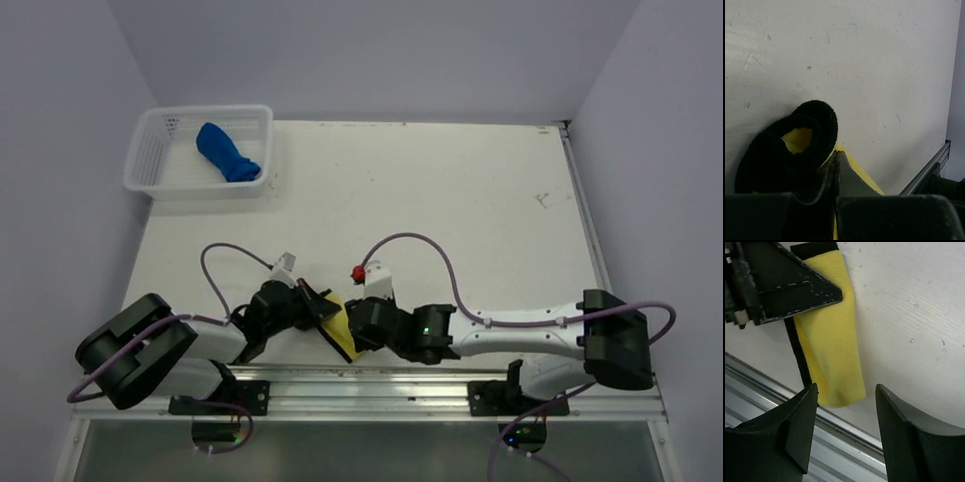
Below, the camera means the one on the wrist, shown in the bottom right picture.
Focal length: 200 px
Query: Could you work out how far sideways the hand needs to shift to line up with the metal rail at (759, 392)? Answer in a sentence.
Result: To line the gripper up with the metal rail at (759, 392), it needs to move 0.110 m left.
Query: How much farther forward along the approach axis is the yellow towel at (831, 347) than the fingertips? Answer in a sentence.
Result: Along where the gripper points, the separation between its tips and the yellow towel at (831, 347) is 0.051 m.
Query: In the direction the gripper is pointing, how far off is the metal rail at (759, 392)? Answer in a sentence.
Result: The metal rail at (759, 392) lies ahead of the gripper tips, along the gripper axis, by 0.049 m.
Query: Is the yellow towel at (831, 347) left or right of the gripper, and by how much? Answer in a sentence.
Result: With respect to the gripper tips, the lateral displacement of the yellow towel at (831, 347) is 0.014 m left.
